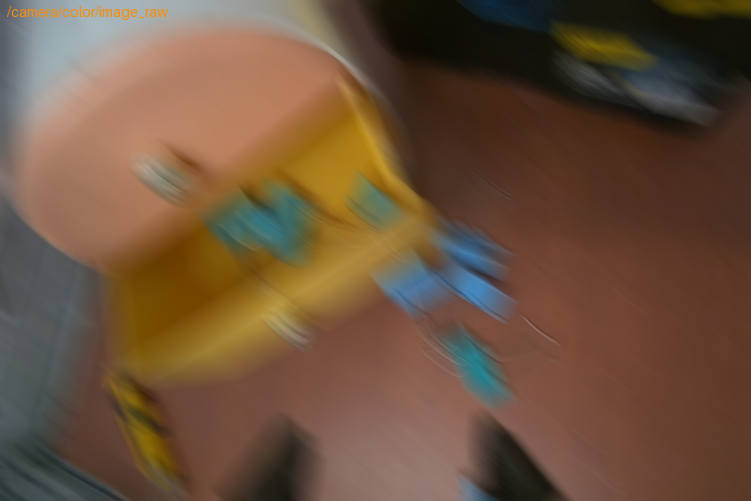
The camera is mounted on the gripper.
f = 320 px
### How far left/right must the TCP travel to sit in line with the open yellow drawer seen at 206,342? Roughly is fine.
left by 12 centimeters

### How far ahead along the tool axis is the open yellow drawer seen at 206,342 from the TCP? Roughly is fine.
9 centimeters

